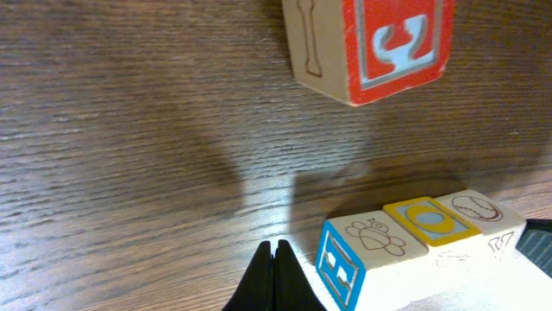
Question: Quick one: depth of point (460,155), in mm? Just the number.
Answer: 139

Question: From this vantage point, how far off is point (167,28), in mm? Just the number.
Answer: 73

Question: What's the spatial distance between point (347,215) and point (460,155), in mm? Just the number.
Answer: 67

Question: Check whether point (283,200) lies at a greater depth than point (223,22). Answer yes or no.
Answer: yes

Question: Point (277,148) to point (283,200), how far, in mm? Just the number.
Answer: 23

Question: Is point (347,215) or point (210,43) the nearer one?
Answer: point (210,43)

